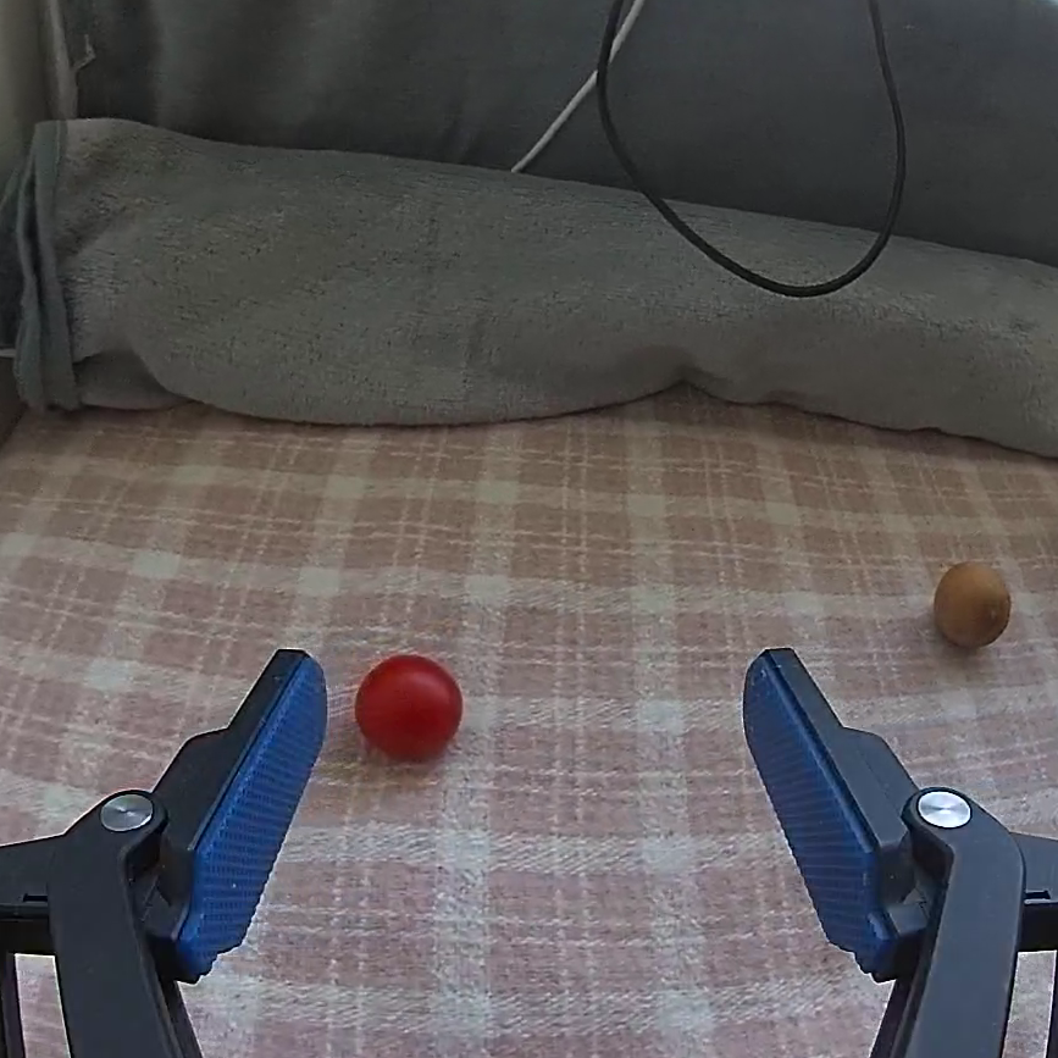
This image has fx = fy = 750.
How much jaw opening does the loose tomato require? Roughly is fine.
For the loose tomato, the width is 25 mm.
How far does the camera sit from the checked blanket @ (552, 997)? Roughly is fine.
Along the camera's viewing axis, the checked blanket is 130 mm out.
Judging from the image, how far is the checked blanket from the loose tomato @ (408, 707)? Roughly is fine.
As the crow flies, the checked blanket to the loose tomato is 74 mm.
